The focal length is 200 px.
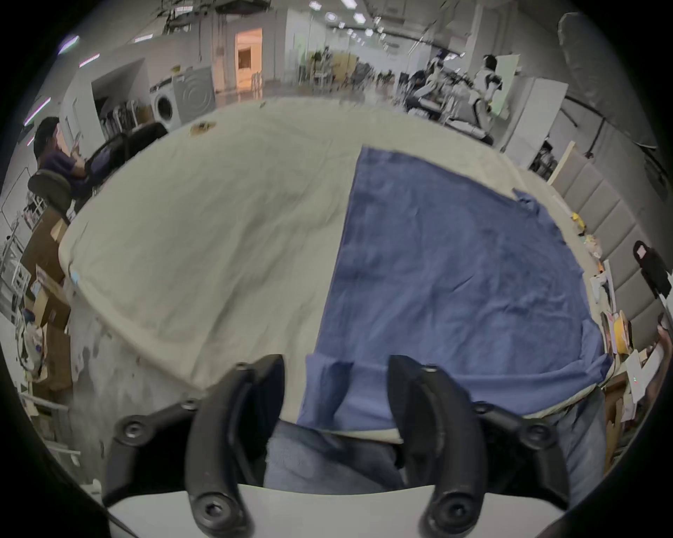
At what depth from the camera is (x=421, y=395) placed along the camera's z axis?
6.6cm

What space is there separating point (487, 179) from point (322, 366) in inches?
22.56

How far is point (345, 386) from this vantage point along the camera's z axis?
0.442ft

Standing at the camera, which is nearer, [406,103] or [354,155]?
[354,155]

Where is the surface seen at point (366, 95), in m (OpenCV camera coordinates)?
(0.715, -4.112, 3.470)

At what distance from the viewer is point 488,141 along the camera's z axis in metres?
1.778

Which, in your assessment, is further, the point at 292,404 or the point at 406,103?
the point at 406,103

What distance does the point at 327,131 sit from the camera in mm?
403

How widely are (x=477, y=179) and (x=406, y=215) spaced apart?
329 mm

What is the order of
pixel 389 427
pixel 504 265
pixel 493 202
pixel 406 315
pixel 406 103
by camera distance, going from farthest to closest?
pixel 406 103
pixel 493 202
pixel 504 265
pixel 406 315
pixel 389 427

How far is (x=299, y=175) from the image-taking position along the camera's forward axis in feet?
0.903

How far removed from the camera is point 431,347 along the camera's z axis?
15.1cm

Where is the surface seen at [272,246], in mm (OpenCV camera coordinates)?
(-66, -24, 196)

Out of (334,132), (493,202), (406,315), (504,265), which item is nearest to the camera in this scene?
(406,315)

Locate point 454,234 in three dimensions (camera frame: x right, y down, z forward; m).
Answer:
(0.156, -0.047, 0.232)

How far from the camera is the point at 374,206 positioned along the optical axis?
245 millimetres

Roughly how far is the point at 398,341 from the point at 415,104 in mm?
4054

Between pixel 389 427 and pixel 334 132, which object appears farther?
pixel 334 132

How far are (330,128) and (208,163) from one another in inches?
11.77

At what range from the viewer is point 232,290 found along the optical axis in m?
0.166

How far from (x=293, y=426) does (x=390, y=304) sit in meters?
0.130

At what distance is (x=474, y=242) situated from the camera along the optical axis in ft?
0.754

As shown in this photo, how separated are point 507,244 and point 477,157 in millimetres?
476
